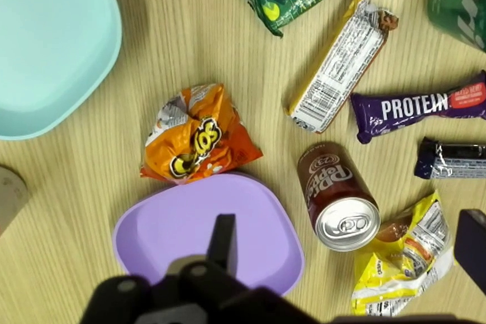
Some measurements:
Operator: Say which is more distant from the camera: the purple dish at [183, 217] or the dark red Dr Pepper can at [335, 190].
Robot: The purple dish.
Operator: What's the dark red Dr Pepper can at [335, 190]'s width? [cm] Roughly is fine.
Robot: Maybe 5cm.
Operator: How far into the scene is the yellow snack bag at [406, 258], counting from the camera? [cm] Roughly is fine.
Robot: Around 44cm.
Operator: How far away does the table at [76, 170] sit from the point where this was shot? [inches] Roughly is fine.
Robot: About 16in from the camera.
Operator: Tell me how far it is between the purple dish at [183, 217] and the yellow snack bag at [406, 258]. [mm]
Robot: They're about 243mm apart.
